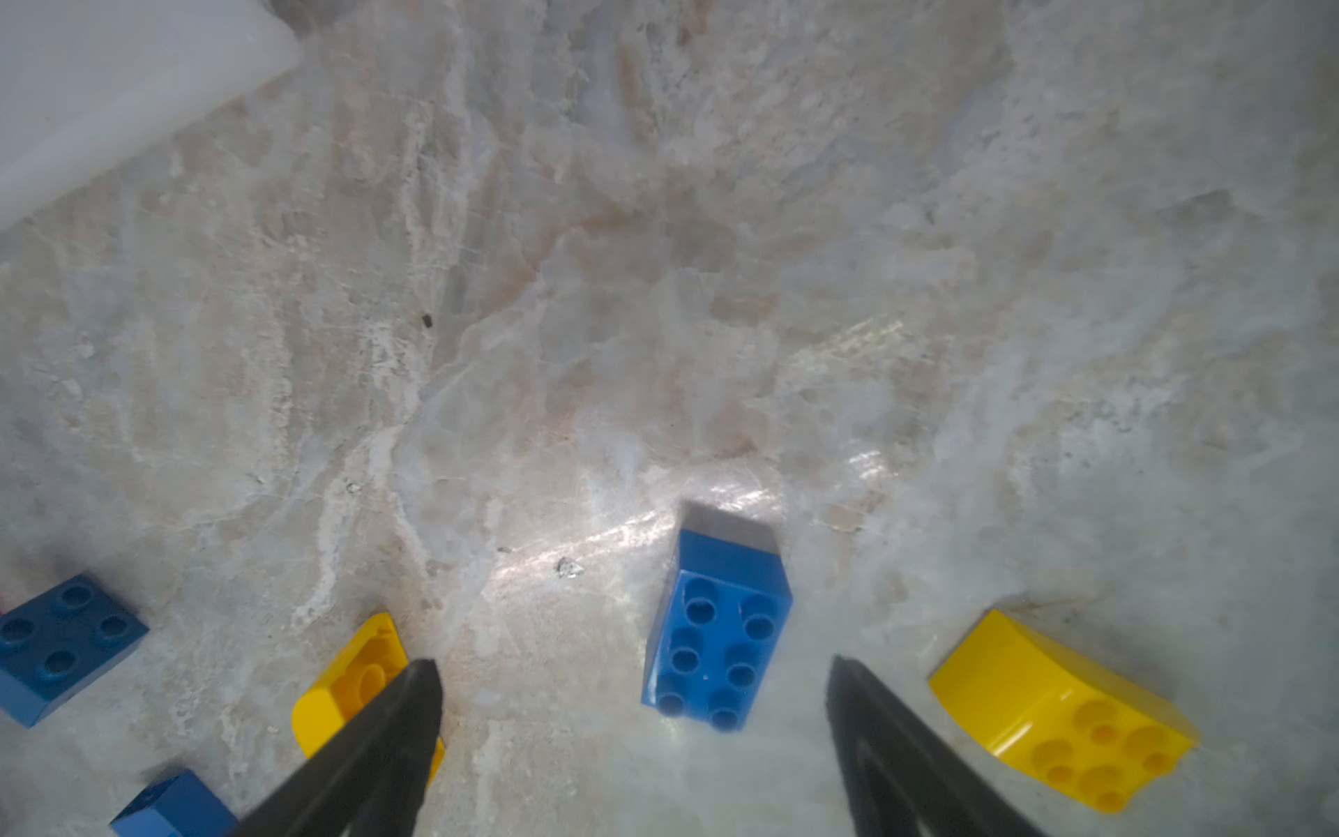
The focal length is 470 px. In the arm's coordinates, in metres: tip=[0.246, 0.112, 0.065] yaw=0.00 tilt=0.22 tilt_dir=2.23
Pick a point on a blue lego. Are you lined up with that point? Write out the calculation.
Blue lego: at (727, 597)
Spot straight below the gripper: (657, 535)
Offset right in the image: about 0.021 m
Offset up in the image: about -0.007 m
Image right, in the arm's axes = (cos(yaw), sin(yaw)) = (cos(0.00), sin(0.00)) = (1.000, 0.000)
Image up, in the arm's axes = (-sin(yaw), cos(yaw)) = (0.000, 1.000)
Move = offset right * image right + offset up * image up = 0.021 * (1.000, 0.000) + (-0.007) * (0.000, 1.000) = (0.021, -0.007) m
Goal = tip + move = (0.246, 0.112) + (0.021, -0.007) = (0.267, 0.105) m
Distance to move = sqrt(0.021^2 + (-0.007)^2) = 0.022 m
Lined up (within 0.02 m)? 0.022 >= 0.02, so no
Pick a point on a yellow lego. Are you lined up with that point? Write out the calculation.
Yellow lego: at (1062, 719)
Spot straight below the gripper: (657, 535)
Offset right in the image: about 0.114 m
Offset up in the image: about -0.037 m
Image right, in the arm's axes = (cos(yaw), sin(yaw)) = (cos(0.00), sin(0.00)) = (1.000, 0.000)
Image up, in the arm's axes = (-sin(yaw), cos(yaw)) = (0.000, 1.000)
Move = offset right * image right + offset up * image up = 0.114 * (1.000, 0.000) + (-0.037) * (0.000, 1.000) = (0.114, -0.037) m
Goal = tip + move = (0.246, 0.112) + (0.114, -0.037) = (0.360, 0.075) m
Distance to move = sqrt(0.114^2 + (-0.037)^2) = 0.120 m
Lined up (within 0.02 m)? 0.120 >= 0.02, so no
